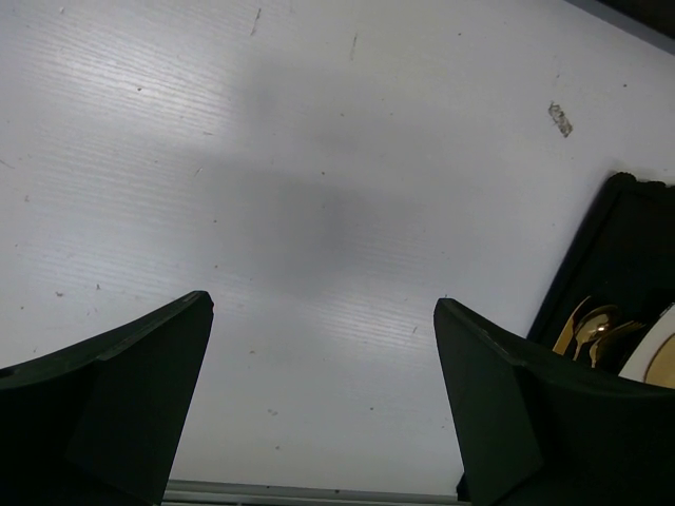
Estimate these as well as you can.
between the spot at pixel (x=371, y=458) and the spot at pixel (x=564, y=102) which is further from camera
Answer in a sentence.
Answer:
Measured from the camera, the farther of the spot at pixel (x=371, y=458) and the spot at pixel (x=564, y=102) is the spot at pixel (x=371, y=458).
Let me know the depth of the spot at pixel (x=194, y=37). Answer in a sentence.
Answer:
Measured from the camera, the spot at pixel (x=194, y=37) is 25.3cm away.
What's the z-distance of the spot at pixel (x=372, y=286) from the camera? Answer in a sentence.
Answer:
The camera is separated from the spot at pixel (x=372, y=286) by 33.6cm.
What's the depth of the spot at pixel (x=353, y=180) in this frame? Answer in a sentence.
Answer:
The depth at the spot at pixel (x=353, y=180) is 30.5cm.
